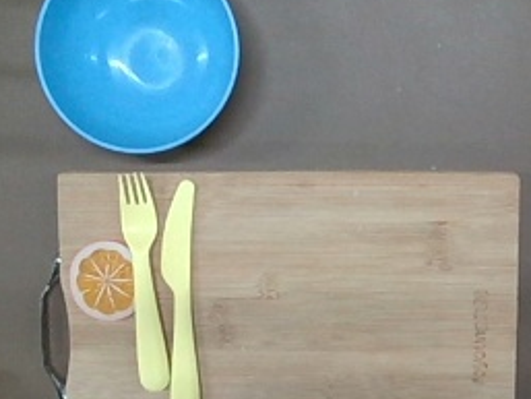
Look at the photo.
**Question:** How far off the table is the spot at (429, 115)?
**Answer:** 0.0 centimeters

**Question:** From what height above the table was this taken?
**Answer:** 57.9 centimeters

